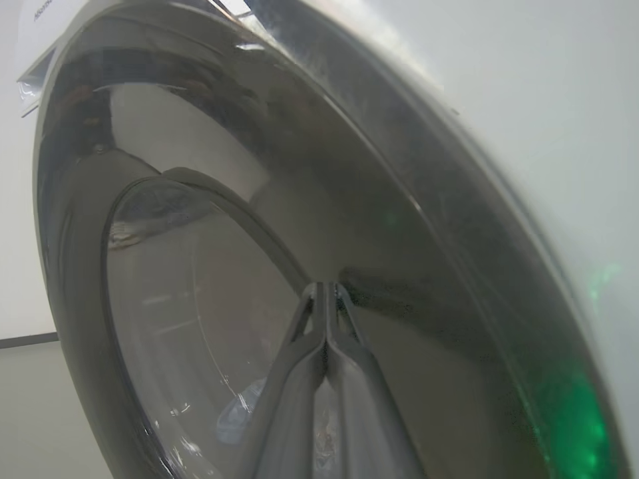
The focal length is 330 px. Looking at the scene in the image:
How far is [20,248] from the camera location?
1.40 metres

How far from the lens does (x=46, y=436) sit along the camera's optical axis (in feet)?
2.78

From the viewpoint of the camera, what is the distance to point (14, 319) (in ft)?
4.53

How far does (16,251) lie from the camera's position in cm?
139.2

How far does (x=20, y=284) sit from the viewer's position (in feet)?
4.58

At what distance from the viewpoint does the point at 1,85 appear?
132.9 centimetres

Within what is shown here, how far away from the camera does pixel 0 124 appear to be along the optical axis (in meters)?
1.35

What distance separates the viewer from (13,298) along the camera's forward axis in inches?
54.54

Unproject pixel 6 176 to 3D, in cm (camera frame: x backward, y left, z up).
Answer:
(-138.3, 135.2, 27.4)

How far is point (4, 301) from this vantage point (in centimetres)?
136.5
